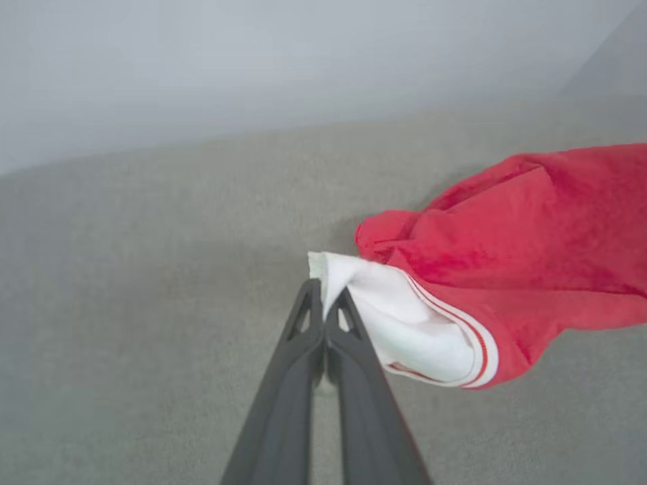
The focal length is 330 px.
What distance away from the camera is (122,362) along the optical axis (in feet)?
0.884

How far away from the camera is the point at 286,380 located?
0.210 ft

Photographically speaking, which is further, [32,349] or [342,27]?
[342,27]

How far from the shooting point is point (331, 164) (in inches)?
14.26

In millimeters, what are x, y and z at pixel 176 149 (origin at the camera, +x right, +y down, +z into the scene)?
(-157, -100, 353)

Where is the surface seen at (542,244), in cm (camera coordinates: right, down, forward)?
(18.8, 0.2, 27.8)

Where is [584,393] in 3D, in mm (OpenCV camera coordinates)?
(240, 139, 294)

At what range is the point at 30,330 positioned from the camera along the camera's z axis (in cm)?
27.7

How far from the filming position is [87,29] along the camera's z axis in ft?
1.161

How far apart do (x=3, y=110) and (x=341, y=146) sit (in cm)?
45.4

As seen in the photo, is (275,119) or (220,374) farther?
(275,119)

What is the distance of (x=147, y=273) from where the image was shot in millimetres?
298

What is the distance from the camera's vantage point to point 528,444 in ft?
0.904

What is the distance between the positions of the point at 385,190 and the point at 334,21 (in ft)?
0.760

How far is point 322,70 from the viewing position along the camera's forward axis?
466 millimetres

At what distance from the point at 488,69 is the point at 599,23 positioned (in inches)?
6.96

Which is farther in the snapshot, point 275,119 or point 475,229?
point 275,119

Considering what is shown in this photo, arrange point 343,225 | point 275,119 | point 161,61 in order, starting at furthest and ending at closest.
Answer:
point 275,119 > point 161,61 > point 343,225

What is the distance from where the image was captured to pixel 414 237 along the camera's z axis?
0.278 meters

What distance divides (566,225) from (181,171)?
37.0 centimetres

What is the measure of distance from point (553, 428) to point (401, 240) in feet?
0.698

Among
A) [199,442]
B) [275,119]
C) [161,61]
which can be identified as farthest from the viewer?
[275,119]

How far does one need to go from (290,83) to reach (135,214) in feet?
0.954
